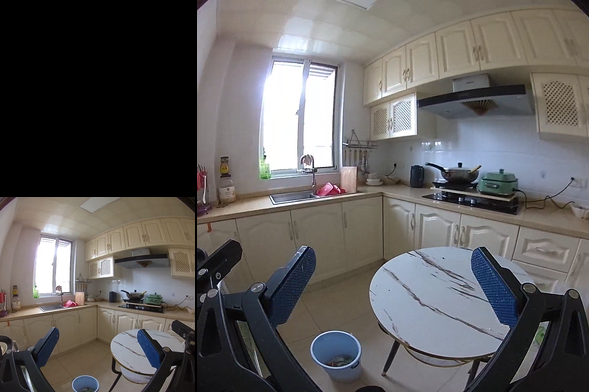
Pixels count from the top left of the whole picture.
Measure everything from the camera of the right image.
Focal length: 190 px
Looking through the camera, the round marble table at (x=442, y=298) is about 0.47 m away.
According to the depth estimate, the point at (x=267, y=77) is 1.26 m from the camera.
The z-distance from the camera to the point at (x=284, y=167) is 1.68 m.
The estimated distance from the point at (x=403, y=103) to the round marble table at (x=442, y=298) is 1.78 m.
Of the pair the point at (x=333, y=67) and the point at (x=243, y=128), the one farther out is the point at (x=333, y=67).
